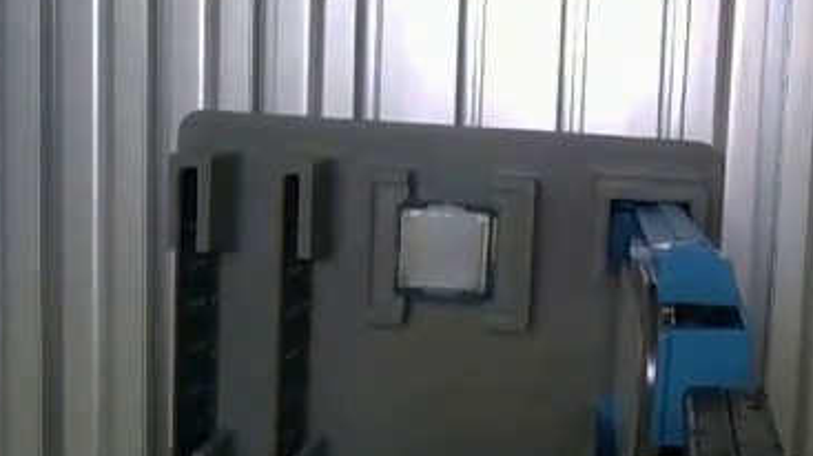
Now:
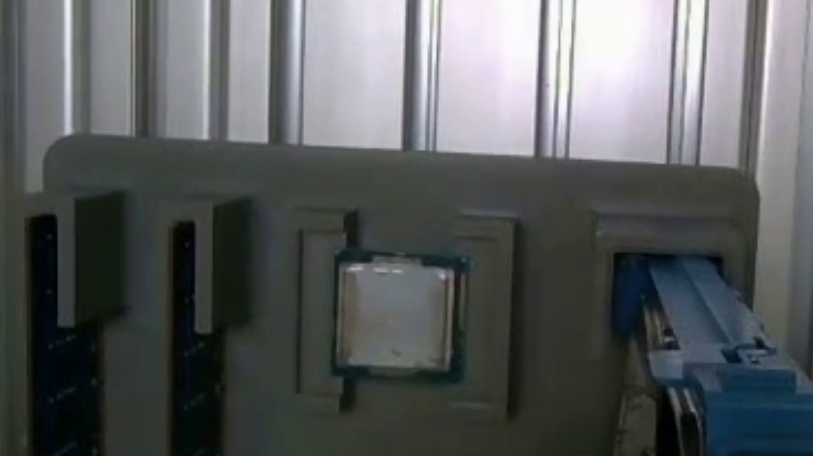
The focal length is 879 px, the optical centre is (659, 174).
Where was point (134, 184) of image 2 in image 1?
[249, 147]
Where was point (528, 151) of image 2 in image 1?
[550, 126]
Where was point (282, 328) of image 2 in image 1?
[359, 259]
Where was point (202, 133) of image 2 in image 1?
[302, 108]
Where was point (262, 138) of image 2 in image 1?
[348, 113]
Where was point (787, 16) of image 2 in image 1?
[748, 26]
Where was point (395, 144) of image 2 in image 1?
[449, 119]
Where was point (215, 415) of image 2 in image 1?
[307, 325]
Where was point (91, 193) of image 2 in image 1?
[220, 153]
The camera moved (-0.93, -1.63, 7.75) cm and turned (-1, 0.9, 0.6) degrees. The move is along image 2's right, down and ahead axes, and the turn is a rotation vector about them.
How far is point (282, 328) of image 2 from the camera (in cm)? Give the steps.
Match in image 1: (359, 259)
Lens distortion: small
With the camera's turn undone = (359, 259) rotated by (1, -0.9, -0.6) degrees = (345, 247)
Disparity in y = 247 − 328 = -81 px
Pixels from centre = 247 − 174 = 73 px
Depth = (focal length × move down − pixels from centre × move ahead) ÷ disparity = (879 × (-1.63) − 73 × 7.75) ÷ (-81) = (-1432.77 − 565.75) ÷ (-81) = -1998.52 ÷ (-81) = 24.7 cm
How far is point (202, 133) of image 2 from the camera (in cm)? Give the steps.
Match in image 1: (302, 108)
Lens distortion: small
With the camera's turn undone = (302, 108) rotated by (1, -0.9, -0.6) degrees = (285, 96)
Disparity in x = 285 − 202 = 83 px
Pixels from centre = 285 − 659 = -374 px
Depth = (focal length × move right − pixels from centre × move ahead) ÷ disparity = (879 × (-0.93) − (-374) × 7.75) ÷ 83 = (-817.47 − (-2898.5)) ÷ 83 = 2081.03 ÷ 83 = 25.1 cm
